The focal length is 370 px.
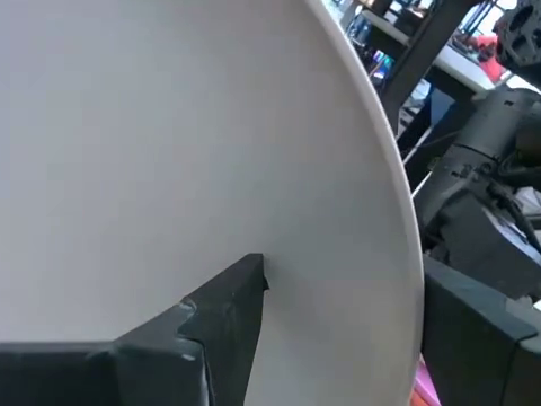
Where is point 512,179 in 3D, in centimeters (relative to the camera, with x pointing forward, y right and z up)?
(22.5, 15.8, 1.5)

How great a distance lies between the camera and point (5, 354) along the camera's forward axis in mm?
36

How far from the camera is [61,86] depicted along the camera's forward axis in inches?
4.27

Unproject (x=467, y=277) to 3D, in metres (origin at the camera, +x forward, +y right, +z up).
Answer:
(0.081, 0.046, -0.018)

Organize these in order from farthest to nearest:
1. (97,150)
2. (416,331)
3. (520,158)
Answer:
(520,158), (97,150), (416,331)

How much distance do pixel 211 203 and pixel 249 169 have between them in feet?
0.056

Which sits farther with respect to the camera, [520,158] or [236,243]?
[520,158]

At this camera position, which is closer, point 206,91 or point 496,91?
point 206,91

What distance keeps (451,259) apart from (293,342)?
0.504 feet

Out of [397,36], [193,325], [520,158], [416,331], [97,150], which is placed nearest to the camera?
[193,325]

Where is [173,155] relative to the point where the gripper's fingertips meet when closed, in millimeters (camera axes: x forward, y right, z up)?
(1, -48, 34)

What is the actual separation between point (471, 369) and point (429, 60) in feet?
1.581

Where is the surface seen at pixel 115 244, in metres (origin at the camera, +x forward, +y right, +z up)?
(0.124, -0.050, -0.014)

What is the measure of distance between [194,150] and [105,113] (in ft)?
0.093

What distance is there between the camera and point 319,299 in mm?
104

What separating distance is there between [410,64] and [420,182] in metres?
0.668

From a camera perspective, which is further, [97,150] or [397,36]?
[397,36]

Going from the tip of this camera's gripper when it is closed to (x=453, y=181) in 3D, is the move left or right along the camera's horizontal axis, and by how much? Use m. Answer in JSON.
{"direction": "right", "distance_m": 0.105}

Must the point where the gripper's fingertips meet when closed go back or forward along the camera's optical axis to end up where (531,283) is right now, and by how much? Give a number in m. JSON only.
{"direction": "forward", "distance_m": 0.084}

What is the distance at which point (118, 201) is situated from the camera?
120 millimetres

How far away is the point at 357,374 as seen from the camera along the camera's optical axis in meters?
0.104

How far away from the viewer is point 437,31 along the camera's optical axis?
0.442 metres

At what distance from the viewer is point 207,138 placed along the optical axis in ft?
0.341

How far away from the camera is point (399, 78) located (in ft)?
1.569

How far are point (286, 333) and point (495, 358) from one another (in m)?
0.062

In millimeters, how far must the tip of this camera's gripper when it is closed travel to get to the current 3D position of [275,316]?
23

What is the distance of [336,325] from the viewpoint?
0.104 metres
